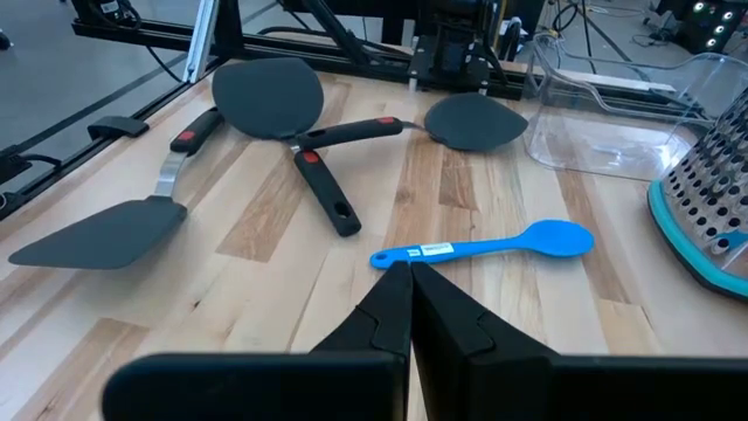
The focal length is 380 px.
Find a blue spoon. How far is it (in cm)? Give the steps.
Position in the image: (559, 239)
Opposite edges: (386, 249), (593, 236)
Size in pixels = √((593 - 386)² + (249 - 236)²) = 207 px
Real size ≈ 18.7 cm
Depth = focal length × real size / size in pixels = 380 × 18.7 / 207 = 34.3 cm
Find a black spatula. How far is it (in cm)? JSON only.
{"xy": [105, 241], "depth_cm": 26.9}
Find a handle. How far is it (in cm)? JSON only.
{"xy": [310, 164], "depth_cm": 37.6}
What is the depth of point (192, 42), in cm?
55.2
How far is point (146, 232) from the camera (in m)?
0.291
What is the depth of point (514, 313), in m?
0.288
